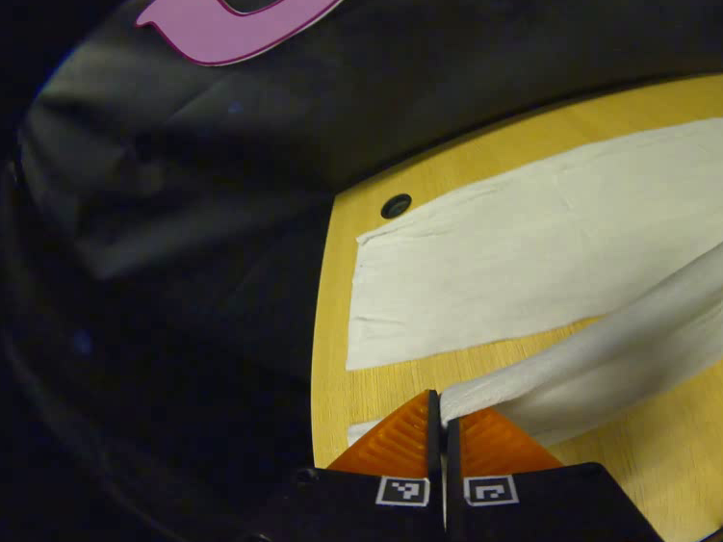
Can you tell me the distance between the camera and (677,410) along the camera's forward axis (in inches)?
3.31

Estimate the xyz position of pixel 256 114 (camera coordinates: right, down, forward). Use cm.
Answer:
(-18.2, -26.9, 40.8)

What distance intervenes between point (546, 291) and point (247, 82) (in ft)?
1.59

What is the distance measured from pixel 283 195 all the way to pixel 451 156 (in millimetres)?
316

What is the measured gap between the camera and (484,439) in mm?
86

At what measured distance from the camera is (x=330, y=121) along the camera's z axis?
0.44 meters

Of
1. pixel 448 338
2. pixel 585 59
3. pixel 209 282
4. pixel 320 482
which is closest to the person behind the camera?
pixel 320 482

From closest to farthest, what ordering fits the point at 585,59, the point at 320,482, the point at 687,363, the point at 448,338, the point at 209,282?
1. the point at 320,482
2. the point at 687,363
3. the point at 448,338
4. the point at 585,59
5. the point at 209,282

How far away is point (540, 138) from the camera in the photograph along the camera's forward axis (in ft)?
1.23

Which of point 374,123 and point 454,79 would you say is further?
point 374,123

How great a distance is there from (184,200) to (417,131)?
430 mm

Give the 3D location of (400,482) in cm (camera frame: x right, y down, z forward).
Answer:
(0.5, 6.3, 6.3)

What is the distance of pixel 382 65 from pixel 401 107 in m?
0.09

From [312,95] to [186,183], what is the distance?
0.887 feet

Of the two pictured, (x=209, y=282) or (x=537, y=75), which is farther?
(x=209, y=282)

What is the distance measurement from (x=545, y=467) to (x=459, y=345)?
155 millimetres

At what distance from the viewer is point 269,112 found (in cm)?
40.8

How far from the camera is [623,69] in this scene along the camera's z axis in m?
0.28

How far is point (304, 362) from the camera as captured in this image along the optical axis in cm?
78.3

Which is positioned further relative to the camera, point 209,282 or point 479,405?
point 209,282

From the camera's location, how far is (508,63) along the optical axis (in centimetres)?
33.3

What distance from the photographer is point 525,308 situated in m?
0.20

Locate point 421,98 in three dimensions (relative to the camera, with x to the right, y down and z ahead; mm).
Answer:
(75, -305, 406)
